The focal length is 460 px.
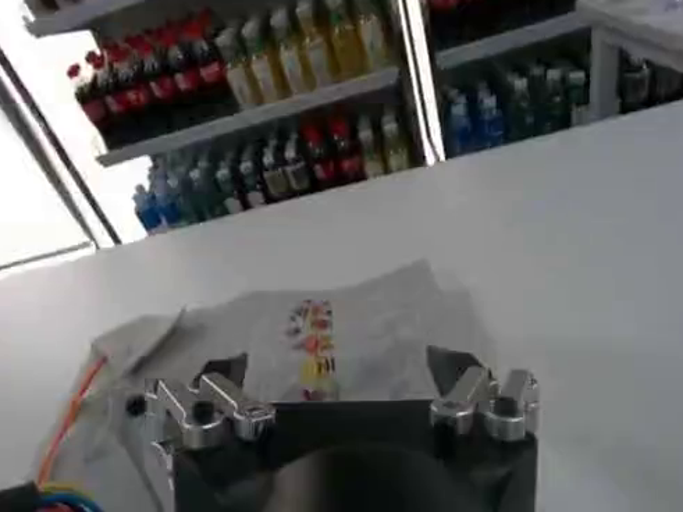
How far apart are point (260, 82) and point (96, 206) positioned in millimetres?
594

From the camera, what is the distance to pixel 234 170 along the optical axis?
1379 mm

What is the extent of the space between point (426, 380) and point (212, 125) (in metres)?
1.133

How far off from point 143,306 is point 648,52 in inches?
34.16

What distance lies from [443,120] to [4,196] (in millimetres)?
2145

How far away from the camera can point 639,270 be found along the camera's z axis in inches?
12.68

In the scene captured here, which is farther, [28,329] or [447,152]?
[447,152]

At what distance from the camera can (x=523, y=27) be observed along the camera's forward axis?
3.620 ft

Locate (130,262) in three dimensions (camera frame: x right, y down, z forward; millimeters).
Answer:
(-257, 8, 550)

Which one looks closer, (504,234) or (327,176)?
(504,234)

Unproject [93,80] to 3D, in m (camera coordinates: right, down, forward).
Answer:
(-0.679, -0.481, 1.240)

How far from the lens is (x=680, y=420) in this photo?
0.233 m

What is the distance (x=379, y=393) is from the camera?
0.966 ft

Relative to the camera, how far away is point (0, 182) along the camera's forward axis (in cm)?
213.9

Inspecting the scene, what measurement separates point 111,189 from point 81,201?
0.173 meters

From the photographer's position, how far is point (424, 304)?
35.1 cm

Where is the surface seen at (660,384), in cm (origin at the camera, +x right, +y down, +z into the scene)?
(17.3, 7.0, 25.2)

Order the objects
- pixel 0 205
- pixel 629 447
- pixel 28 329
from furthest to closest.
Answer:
pixel 0 205 → pixel 28 329 → pixel 629 447

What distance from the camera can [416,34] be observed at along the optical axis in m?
1.037

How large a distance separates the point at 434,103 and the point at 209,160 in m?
0.701

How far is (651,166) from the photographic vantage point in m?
0.418

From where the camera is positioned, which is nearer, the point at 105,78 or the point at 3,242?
the point at 105,78

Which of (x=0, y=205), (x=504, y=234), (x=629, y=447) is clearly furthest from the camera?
(x=0, y=205)
